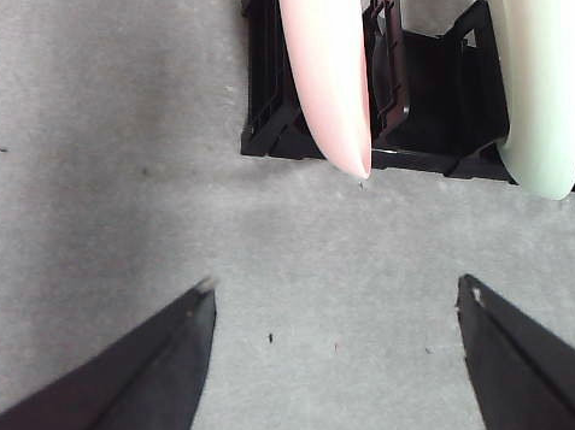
Prompt: How far ahead of the fingertips is the rack located at (427,102), measured along the gripper's pointing direction? No need to be exact.
Response: It's 32 cm.

Prompt: Should the hand be moved left or right to match up with the rack located at (427,102)?
Response: My answer: right.

